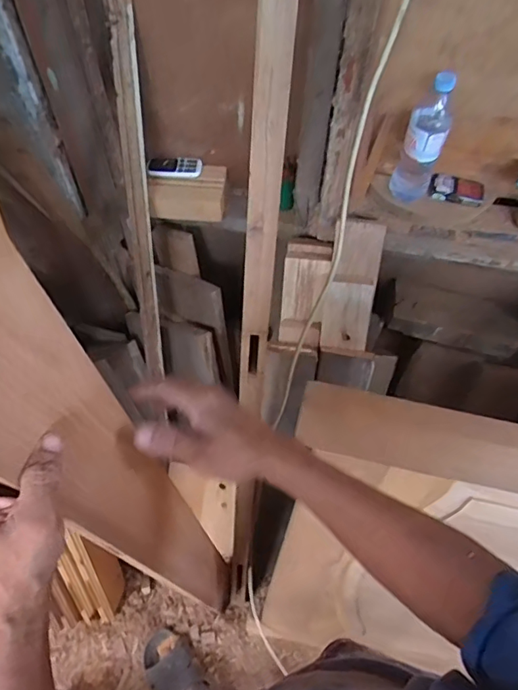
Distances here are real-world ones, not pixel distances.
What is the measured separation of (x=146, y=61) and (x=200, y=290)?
0.455 meters

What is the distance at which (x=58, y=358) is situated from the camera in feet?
1.135

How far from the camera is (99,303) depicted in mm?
1226

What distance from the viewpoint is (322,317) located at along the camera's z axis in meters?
0.984

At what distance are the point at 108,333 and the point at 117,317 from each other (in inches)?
2.05

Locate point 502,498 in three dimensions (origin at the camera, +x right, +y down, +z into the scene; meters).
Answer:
(0.320, 0.202, 0.666)

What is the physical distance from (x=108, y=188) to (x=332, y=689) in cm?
93.9

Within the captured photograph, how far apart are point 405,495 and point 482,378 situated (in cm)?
60.6

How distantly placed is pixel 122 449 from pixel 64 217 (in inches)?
27.73

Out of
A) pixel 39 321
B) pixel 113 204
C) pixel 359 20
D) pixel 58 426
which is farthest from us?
pixel 113 204

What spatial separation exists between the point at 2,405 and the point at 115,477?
0.672ft

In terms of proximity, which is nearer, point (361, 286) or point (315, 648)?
point (361, 286)

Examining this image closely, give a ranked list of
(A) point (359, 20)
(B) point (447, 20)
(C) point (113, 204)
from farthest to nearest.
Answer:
(C) point (113, 204) → (B) point (447, 20) → (A) point (359, 20)

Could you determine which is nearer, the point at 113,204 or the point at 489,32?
the point at 489,32

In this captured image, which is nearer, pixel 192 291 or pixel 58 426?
pixel 58 426

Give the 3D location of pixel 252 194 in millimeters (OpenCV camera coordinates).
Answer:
(-8, -169, 569)

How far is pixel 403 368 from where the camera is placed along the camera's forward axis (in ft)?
4.106

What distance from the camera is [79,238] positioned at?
107.6cm

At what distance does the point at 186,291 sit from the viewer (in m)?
1.160

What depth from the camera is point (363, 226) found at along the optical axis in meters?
0.913

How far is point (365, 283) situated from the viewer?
960 mm

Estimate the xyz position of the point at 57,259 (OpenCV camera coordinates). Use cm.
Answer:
(-44.0, -18.6, 110.5)

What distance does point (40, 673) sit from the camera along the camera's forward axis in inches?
13.46
